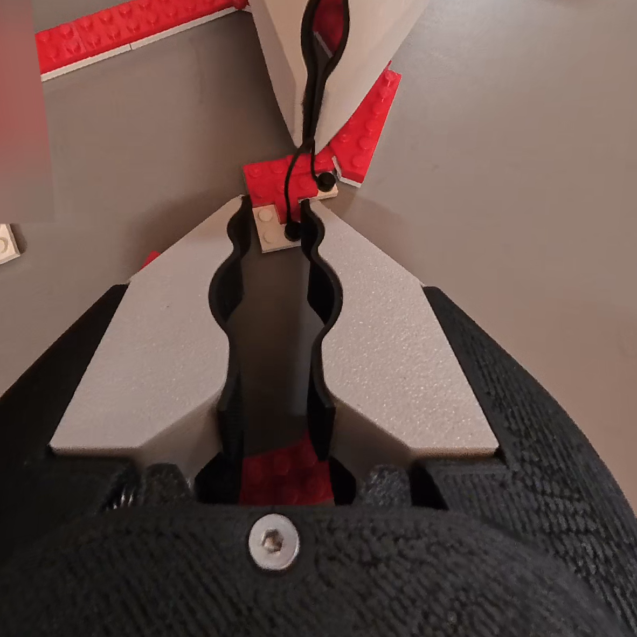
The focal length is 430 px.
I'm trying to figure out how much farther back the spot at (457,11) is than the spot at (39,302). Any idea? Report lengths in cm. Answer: Approximately 3.9 cm
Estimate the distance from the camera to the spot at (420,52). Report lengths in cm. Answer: Approximately 17.1 cm
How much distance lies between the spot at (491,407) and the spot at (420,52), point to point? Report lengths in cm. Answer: Approximately 15.9 cm
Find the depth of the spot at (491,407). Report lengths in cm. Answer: Approximately 7.6 cm
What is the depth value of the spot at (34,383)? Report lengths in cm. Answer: Approximately 7.3 cm
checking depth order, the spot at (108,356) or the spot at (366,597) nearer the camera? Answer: The spot at (366,597)
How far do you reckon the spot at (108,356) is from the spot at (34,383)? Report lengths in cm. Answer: Approximately 1.2 cm
